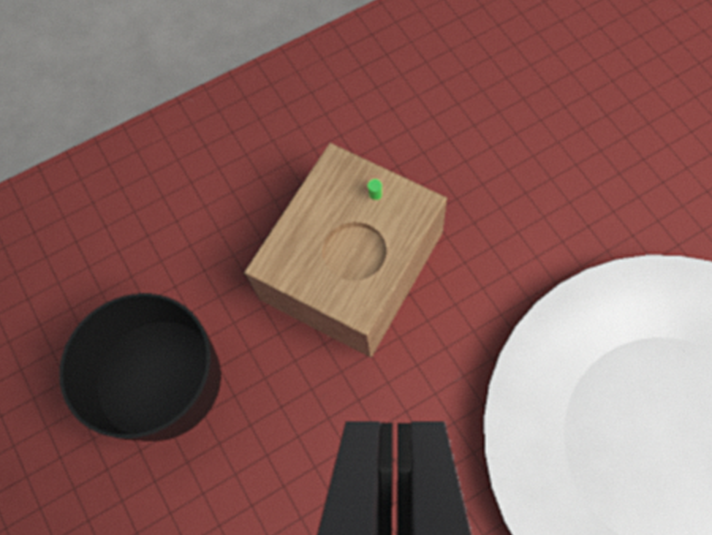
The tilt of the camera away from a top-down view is 23 degrees.
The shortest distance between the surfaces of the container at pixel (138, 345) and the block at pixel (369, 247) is 3 centimetres.
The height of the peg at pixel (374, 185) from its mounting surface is 1 centimetre.
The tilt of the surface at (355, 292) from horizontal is 0 degrees.
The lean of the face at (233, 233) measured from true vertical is 90 degrees.
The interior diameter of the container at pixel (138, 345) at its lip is 7 centimetres.
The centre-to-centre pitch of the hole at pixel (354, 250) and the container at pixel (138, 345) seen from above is 13 centimetres.
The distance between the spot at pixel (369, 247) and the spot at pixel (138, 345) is 14 centimetres.
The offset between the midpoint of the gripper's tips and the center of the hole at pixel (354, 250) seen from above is 14 centimetres.
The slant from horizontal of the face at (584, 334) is 20 degrees.
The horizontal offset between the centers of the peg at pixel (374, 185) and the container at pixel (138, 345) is 15 centimetres.
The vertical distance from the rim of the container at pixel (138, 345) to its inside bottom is 3 centimetres.
